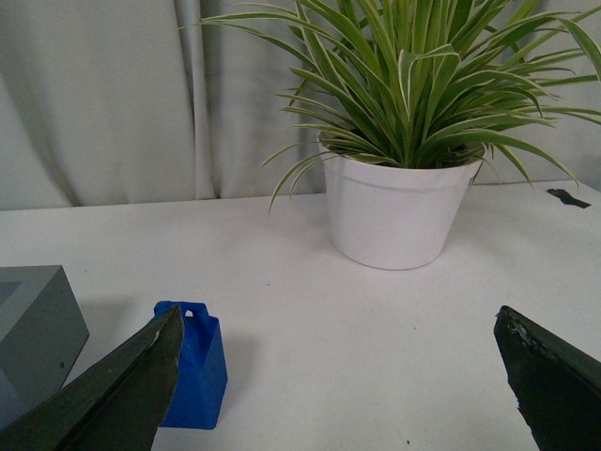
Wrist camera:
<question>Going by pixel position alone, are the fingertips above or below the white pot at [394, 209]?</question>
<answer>below</answer>
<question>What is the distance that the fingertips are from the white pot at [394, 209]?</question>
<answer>0.295 m</answer>
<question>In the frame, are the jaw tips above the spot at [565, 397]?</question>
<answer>yes</answer>
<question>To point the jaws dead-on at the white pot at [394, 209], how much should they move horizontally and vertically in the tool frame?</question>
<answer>right: 0.086 m and down: 0.103 m</answer>
